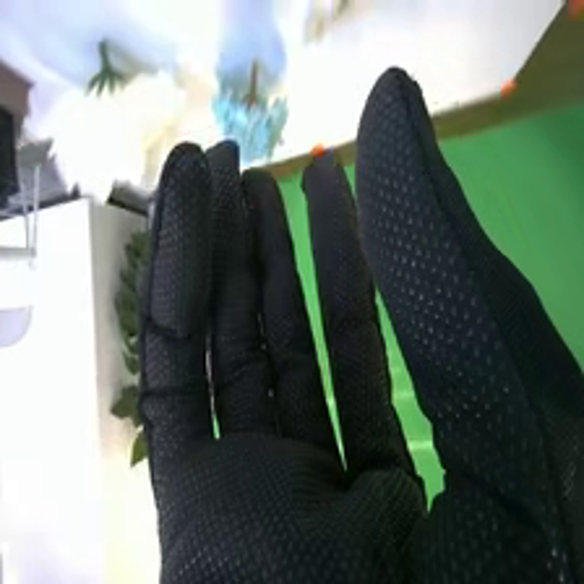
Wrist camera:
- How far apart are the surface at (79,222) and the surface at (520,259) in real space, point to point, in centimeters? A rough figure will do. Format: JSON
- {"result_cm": 297}
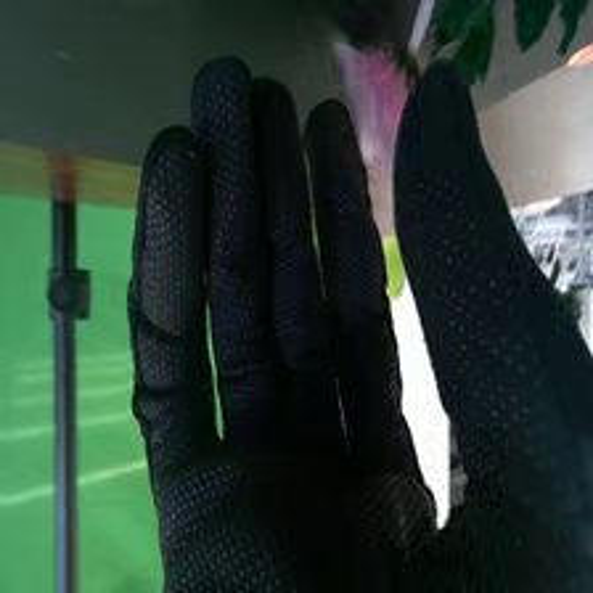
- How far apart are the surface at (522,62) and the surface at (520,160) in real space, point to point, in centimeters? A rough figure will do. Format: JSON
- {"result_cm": 11}
